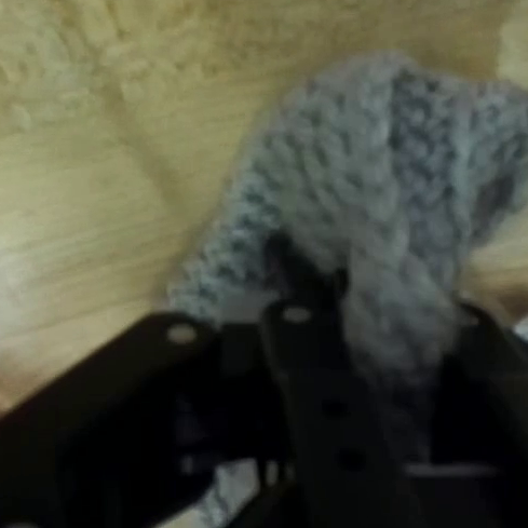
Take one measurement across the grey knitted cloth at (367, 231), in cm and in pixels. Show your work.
Physical span ≈ 4.5 cm
Edge pixels: (233, 175), (460, 271)
Span in pixels = √((460 − 233)² + (271 − 175)²) = 246 px
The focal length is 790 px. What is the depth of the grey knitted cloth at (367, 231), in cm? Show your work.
Distance from the camera = focal length × physical span / span in pixels = 790 × 4.5 / 246 = 14.5 cm
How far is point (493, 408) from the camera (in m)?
0.097
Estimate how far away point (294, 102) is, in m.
0.141
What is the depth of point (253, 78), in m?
0.148
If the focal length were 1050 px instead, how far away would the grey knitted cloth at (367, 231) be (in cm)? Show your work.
Distance from the camera = focal length × physical span / span in pixels = 1050 × 4.5 / 246 = 19.2 cm
